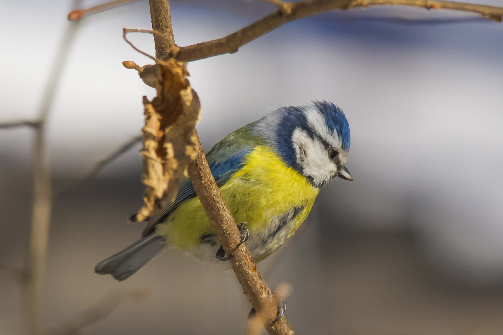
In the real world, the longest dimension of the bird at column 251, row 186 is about four inches.
